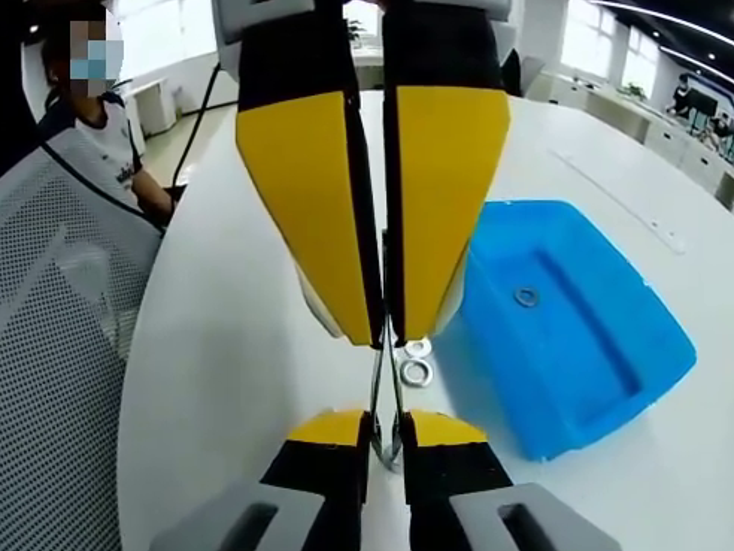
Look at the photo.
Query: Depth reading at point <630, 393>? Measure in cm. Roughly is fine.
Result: 14 centimeters.
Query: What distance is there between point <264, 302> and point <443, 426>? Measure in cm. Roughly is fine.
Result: 16 centimeters.
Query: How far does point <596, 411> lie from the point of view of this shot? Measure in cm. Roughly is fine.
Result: 14 centimeters.
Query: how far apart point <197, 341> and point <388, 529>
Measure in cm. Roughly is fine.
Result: 16 centimeters.
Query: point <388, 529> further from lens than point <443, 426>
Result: Yes.
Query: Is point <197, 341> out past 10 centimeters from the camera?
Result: Yes.
